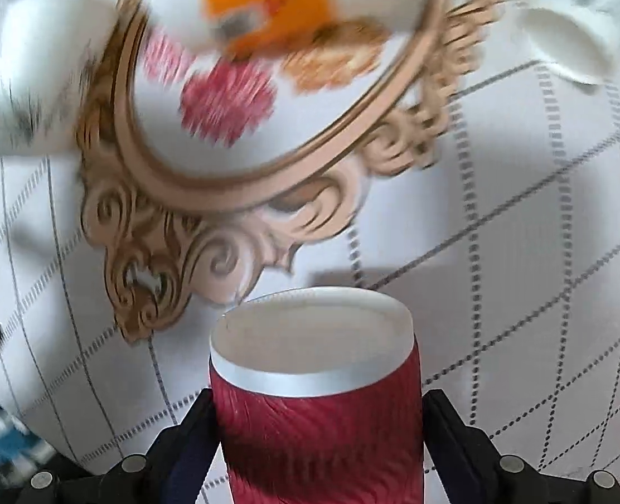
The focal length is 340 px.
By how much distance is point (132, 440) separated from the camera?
0.21 meters

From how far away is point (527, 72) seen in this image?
166mm

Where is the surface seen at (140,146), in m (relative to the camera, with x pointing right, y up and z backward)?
(-0.106, 0.070, -0.192)

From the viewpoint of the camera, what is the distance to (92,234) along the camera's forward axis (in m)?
0.20

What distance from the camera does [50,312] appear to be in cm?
21.1

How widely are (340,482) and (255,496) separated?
2.8cm

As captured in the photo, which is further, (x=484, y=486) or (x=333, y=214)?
(x=333, y=214)

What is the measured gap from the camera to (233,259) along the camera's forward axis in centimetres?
19.3

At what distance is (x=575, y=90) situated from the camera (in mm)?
162

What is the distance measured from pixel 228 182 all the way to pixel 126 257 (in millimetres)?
83

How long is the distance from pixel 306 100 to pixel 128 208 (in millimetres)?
126

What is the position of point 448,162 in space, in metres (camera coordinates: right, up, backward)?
(0.076, 0.052, -0.177)

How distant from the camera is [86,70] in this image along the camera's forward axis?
0.622 feet

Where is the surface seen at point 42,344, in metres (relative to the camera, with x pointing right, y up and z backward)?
(-0.225, -0.066, -0.215)

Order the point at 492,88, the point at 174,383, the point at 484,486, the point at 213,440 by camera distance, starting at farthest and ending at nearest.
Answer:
the point at 174,383 > the point at 492,88 > the point at 213,440 > the point at 484,486

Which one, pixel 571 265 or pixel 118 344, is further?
pixel 118 344

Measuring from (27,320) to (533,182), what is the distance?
0.39 meters

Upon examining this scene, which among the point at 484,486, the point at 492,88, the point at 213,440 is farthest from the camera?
the point at 492,88

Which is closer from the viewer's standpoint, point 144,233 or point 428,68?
point 428,68

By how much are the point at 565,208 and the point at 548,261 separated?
3.7 centimetres

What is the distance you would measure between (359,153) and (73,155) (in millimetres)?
195

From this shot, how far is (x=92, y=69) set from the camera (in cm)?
18.9

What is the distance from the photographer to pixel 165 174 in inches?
7.57
